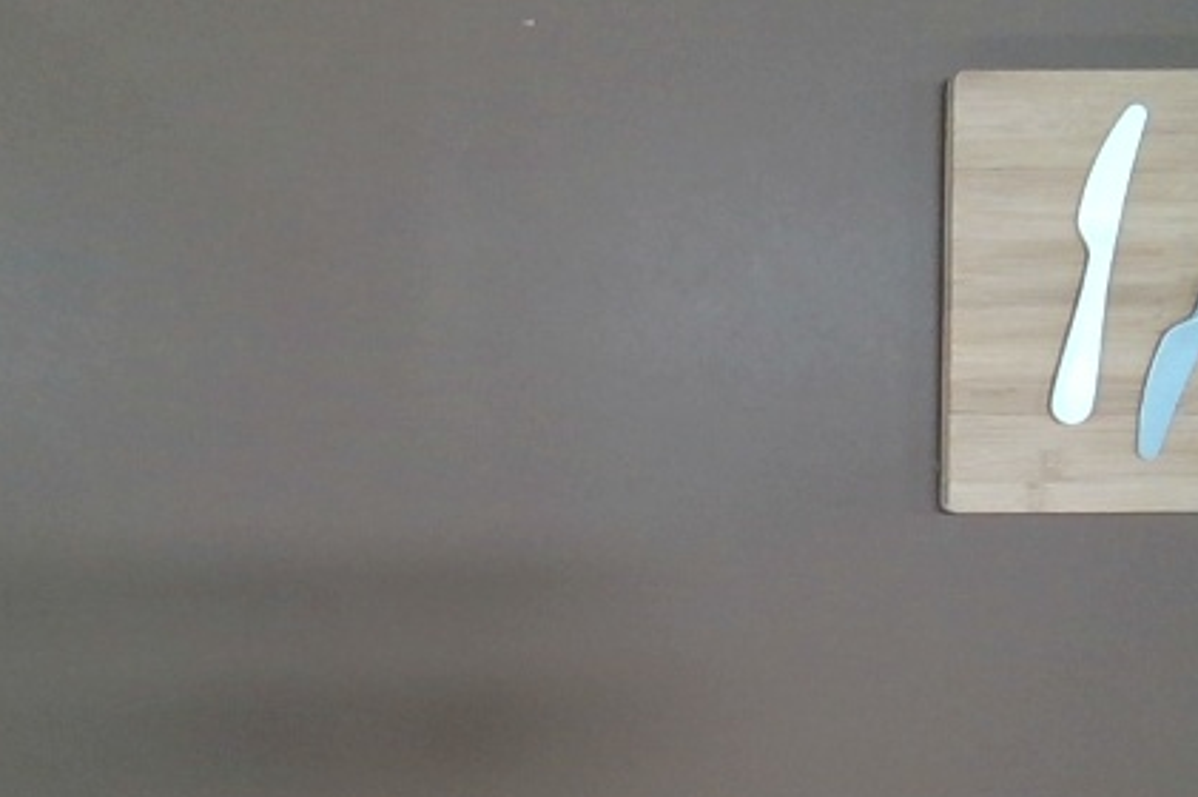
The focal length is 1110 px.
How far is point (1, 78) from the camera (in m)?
0.60
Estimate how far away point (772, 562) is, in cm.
62.2
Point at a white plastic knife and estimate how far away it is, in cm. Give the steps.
Location: (1105, 192)
Endpoints: (1065, 423), (1121, 115)
Apparent span = √((1121 − 1065)² + (423 − 115)²) = 313 px
Physical span ≈ 16.7 cm
Distance = focal length × physical span ÷ apparent span = 1110 × 16.7 ÷ 313 = 59.2 cm
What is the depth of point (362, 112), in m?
0.60
